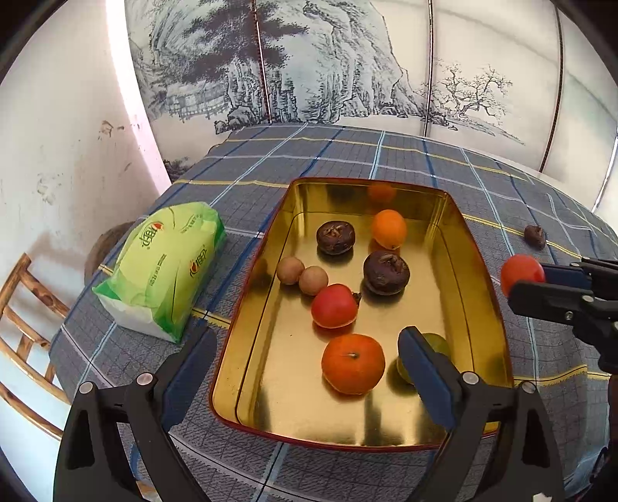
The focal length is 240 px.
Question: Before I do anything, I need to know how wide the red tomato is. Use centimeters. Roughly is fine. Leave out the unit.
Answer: 3

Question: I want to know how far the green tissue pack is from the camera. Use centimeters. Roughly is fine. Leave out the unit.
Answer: 17

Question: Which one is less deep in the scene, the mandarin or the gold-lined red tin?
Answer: mandarin

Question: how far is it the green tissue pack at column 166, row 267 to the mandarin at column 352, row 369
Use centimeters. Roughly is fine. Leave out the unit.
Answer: 16

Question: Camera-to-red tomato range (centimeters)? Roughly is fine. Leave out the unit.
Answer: 16

